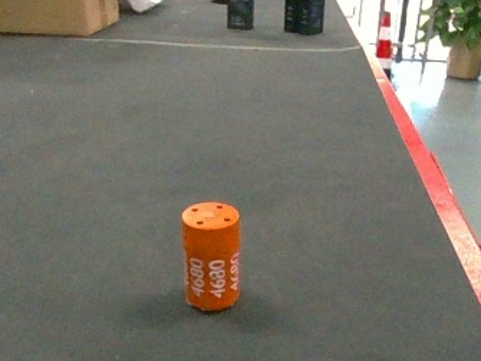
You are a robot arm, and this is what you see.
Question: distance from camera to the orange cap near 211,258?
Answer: Roughly 44.2 cm.

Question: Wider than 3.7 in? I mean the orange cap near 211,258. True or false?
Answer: false

